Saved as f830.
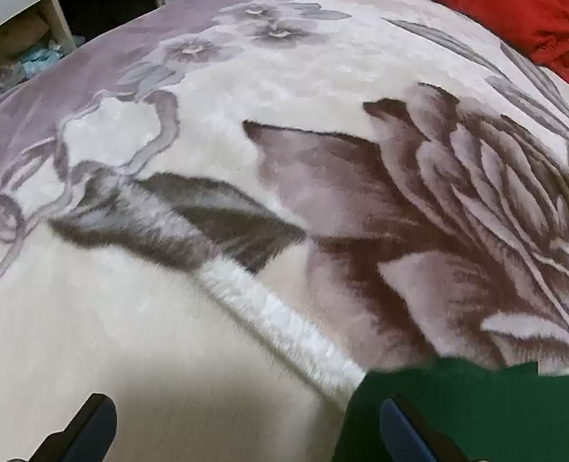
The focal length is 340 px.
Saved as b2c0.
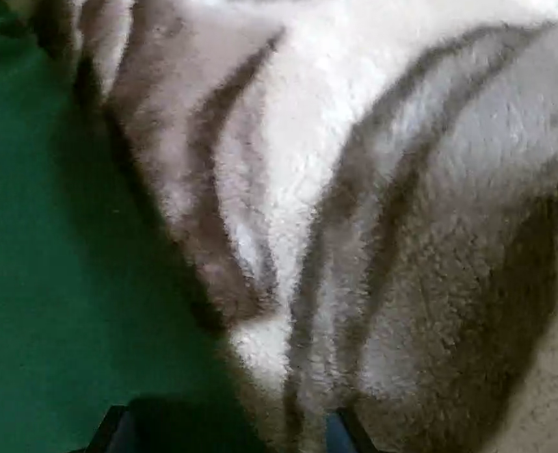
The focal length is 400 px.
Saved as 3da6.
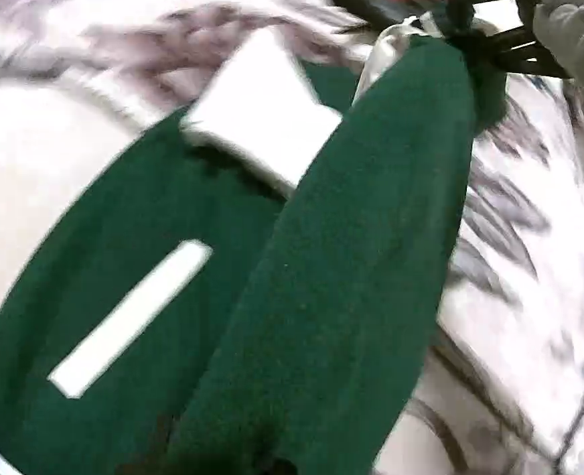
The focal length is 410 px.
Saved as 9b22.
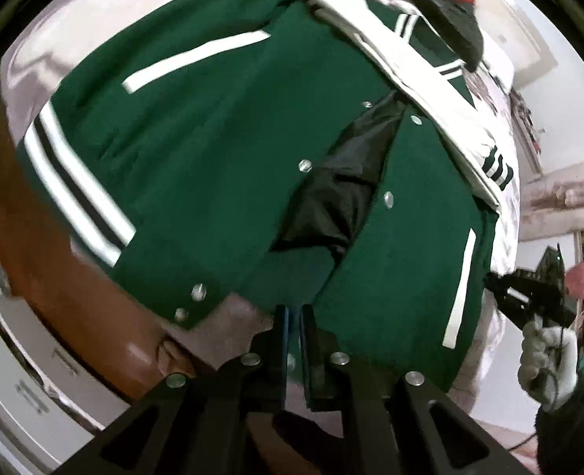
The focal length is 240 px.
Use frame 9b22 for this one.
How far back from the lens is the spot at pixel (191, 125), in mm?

~147 mm

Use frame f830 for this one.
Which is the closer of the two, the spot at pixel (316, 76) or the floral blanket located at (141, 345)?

the floral blanket located at (141, 345)

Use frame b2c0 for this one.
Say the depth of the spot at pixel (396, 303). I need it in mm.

~135 mm

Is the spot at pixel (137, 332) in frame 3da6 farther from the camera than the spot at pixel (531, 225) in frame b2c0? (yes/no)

yes

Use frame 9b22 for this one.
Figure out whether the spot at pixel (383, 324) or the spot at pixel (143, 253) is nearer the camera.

the spot at pixel (143, 253)

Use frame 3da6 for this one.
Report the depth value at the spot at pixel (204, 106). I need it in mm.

~386 mm

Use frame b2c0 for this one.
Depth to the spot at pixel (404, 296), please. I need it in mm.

~134 mm

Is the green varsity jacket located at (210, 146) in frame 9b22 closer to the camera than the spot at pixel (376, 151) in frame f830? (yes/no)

yes

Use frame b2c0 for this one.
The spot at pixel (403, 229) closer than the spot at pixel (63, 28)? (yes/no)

yes

